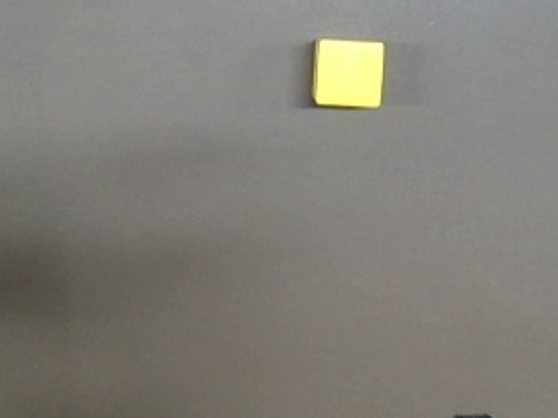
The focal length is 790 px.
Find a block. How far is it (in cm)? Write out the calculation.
Position in the image: (347, 64)
Edges: (314, 73), (383, 73)
Size in the image = 383 - 314 = 69 px
Actual size ≈ 5.4 cm
Distance from the camera = focal length · actual size / size in the image = 790 · 5.4 / 69 = 61.8 cm
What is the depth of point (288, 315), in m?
0.69
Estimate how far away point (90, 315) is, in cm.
68.8
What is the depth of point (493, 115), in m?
0.66
